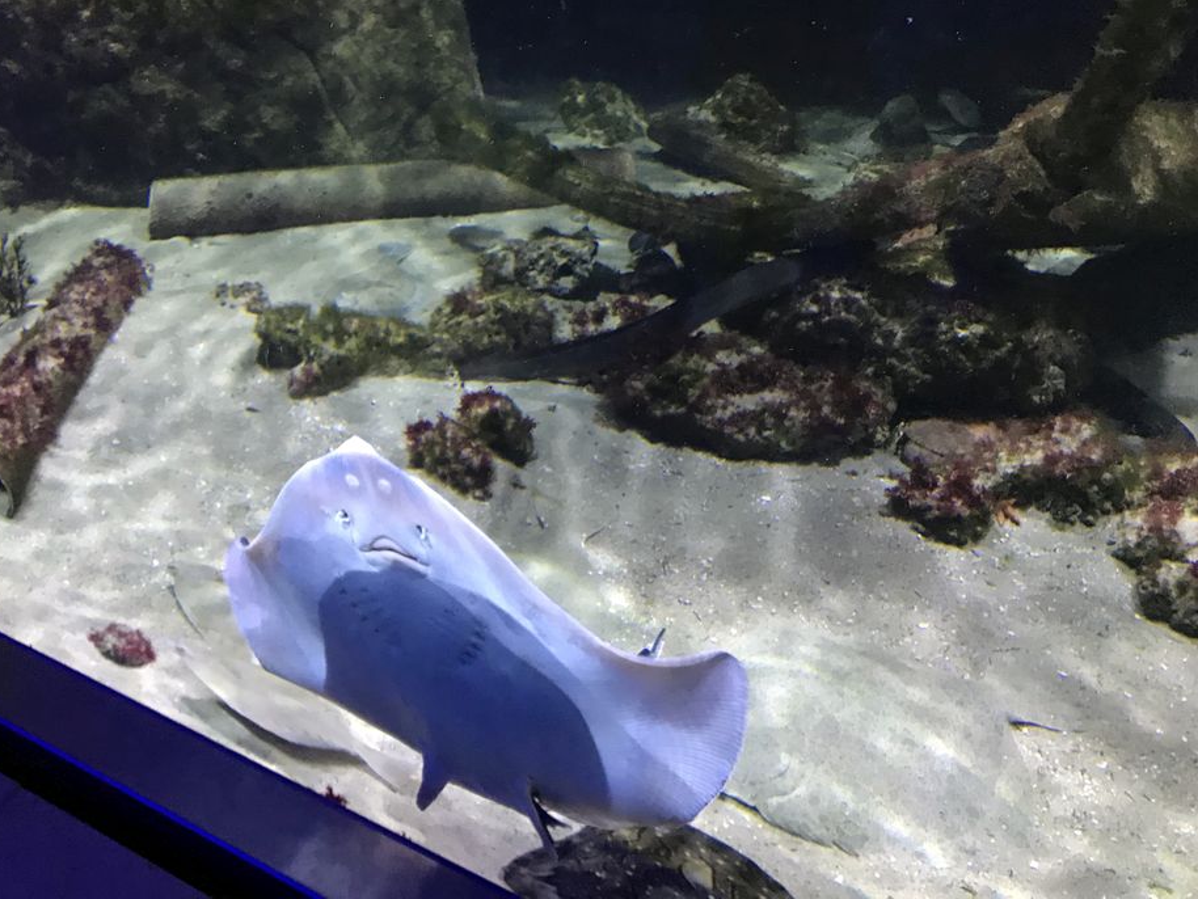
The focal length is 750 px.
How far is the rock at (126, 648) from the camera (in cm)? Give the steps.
Endpoints: (88, 632), (155, 658)
Actual span ≈ 22.4 cm
Span in the image = sqrt((155 - 88)^2 + (658 - 632)^2) = 72 px
Depth = focal length * actual span / span in the image = 750 * 22.4 / 72 = 233.3 cm
